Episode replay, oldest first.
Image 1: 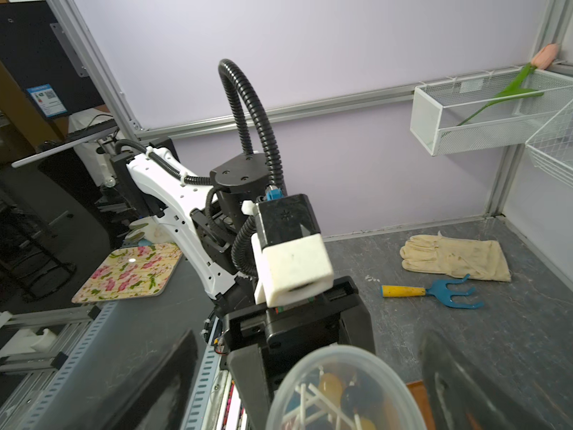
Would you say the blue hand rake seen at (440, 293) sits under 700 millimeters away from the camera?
yes
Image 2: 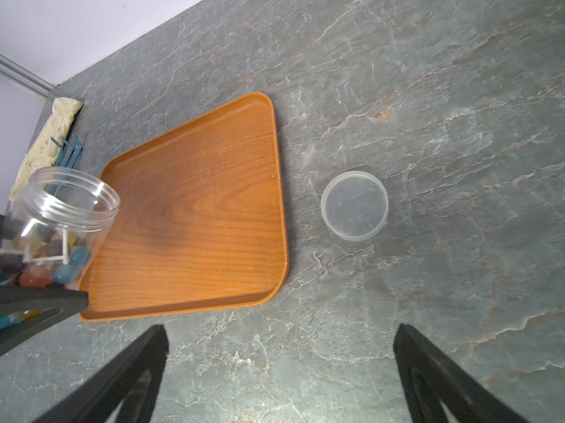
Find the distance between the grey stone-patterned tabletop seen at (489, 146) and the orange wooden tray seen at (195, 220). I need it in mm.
281 millimeters
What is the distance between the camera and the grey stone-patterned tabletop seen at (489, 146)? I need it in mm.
181 millimeters
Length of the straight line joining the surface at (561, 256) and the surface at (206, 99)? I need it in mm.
379 millimeters
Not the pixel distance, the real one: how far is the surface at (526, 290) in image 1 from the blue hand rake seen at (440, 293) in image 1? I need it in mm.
186 millimeters
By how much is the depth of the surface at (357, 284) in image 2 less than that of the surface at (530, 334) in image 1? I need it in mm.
256 millimeters
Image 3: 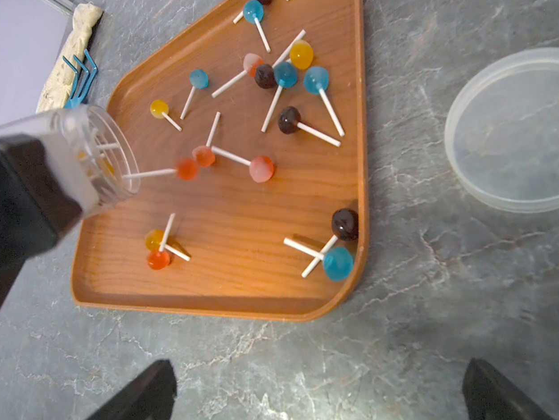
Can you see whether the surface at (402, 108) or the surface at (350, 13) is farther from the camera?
the surface at (350, 13)
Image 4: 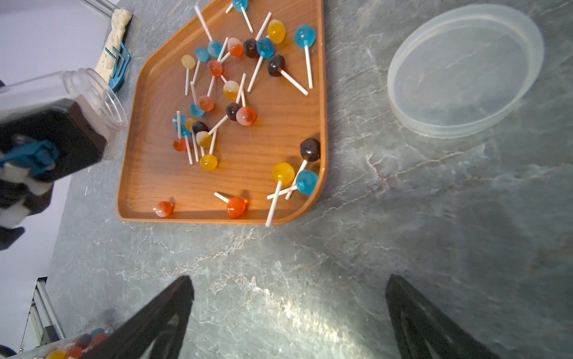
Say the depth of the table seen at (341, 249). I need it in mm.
116 millimeters
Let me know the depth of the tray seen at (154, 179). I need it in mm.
250 millimeters
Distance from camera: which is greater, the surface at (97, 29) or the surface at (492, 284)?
the surface at (97, 29)
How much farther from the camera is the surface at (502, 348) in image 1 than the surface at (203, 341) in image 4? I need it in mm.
281 millimeters
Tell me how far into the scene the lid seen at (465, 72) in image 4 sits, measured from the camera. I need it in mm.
98 millimeters
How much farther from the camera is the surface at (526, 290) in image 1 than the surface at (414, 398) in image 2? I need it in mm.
426 millimeters
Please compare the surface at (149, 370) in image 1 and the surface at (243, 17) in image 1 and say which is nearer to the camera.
the surface at (149, 370) in image 1
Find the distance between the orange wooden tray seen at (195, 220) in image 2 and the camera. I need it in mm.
277 millimeters
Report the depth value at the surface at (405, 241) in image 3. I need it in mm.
127 millimeters
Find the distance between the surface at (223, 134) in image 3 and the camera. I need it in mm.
227 millimeters
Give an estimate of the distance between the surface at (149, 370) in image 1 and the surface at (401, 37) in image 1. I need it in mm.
673 millimeters
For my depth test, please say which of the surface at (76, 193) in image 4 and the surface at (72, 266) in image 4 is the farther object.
the surface at (76, 193) in image 4
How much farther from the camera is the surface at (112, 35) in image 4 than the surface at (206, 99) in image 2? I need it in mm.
153 millimeters
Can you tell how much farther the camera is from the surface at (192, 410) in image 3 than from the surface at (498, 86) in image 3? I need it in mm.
76 millimeters
